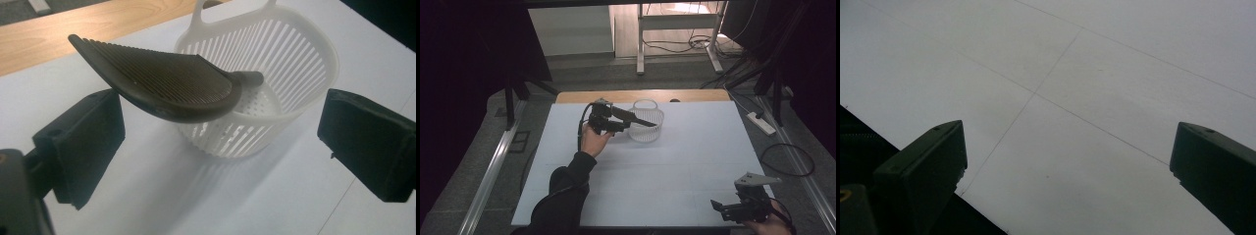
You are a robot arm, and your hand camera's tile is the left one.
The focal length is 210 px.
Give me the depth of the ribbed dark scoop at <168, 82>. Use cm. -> about 8.9 centimeters
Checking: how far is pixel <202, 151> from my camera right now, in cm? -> about 20.8 centimeters
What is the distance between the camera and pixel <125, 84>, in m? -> about 0.069 meters
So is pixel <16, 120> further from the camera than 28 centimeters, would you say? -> no
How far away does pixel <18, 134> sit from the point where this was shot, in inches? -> about 7.2 inches
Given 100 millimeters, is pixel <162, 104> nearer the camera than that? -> yes
